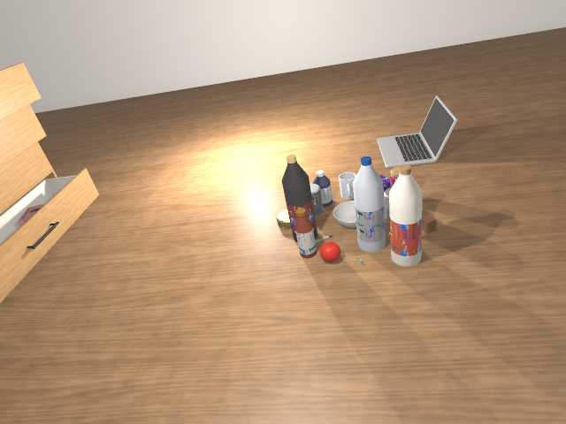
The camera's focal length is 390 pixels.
Query: Which is more close to camera, the surface at [276, 190] or the surface at [360, 198]?
Result: The surface at [360, 198]
Query: Next, the distance between the bottle at [297, 193] and the surface at [405, 213].
Result: 34 cm
Query: Is the surface at [330, 100] nearer to the point the photo was taken from than the surface at [329, 261]?
Result: No
